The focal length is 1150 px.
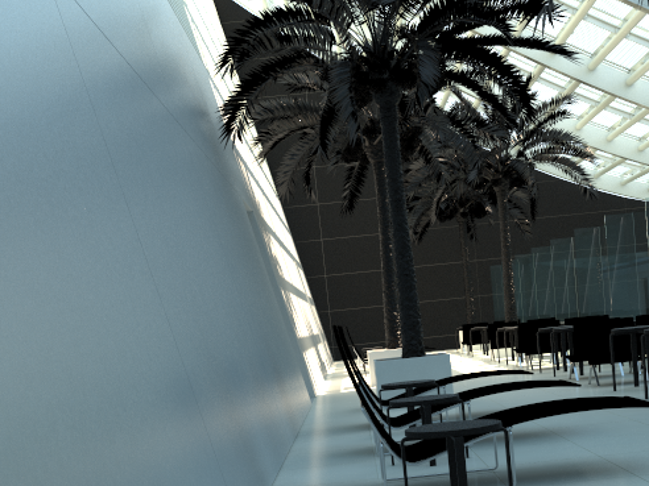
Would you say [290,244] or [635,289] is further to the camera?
[290,244]

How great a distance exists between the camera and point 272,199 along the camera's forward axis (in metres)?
32.5

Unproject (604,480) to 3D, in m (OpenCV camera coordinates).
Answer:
(1.78, 1.49, 7.12)

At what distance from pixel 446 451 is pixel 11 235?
4.03 metres

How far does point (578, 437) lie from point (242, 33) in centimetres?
820

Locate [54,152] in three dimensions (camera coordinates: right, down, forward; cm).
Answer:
(-112, -36, 501)

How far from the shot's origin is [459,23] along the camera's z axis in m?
15.3

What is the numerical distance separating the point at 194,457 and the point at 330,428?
7.49 m

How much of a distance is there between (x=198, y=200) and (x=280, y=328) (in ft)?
18.9

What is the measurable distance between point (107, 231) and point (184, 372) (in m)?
1.08

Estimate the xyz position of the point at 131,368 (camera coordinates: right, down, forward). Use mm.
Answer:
(-822, 531, 4919)

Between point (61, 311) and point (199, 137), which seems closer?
point (61, 311)

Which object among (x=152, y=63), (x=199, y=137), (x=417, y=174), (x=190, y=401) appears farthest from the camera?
(x=417, y=174)

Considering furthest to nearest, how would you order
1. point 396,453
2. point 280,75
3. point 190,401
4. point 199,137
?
point 280,75 → point 199,137 → point 396,453 → point 190,401

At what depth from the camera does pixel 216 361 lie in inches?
310

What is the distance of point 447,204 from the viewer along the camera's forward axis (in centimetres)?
3687

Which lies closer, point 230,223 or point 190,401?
point 190,401

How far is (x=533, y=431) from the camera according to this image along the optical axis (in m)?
10.5

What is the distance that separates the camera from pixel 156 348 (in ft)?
18.7

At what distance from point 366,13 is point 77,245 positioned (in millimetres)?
11185

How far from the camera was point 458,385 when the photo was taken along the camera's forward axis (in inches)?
742

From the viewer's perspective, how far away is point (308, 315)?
29533 mm

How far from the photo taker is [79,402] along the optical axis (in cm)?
386
